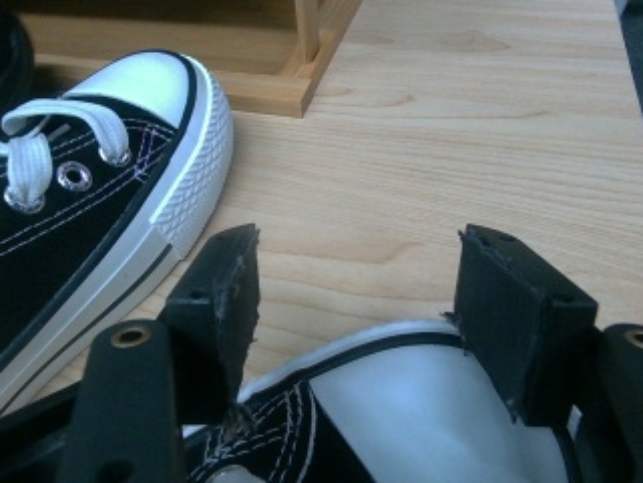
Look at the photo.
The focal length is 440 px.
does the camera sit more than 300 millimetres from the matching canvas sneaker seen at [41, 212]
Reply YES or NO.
NO.
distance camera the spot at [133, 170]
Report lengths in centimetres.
14.5 centimetres.
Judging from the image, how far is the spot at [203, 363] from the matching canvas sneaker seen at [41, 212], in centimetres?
8.1 centimetres.
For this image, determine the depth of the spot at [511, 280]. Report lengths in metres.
0.079 metres.
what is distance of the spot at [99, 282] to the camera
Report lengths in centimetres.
13.5 centimetres.
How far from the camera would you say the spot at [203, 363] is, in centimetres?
7.5 centimetres.
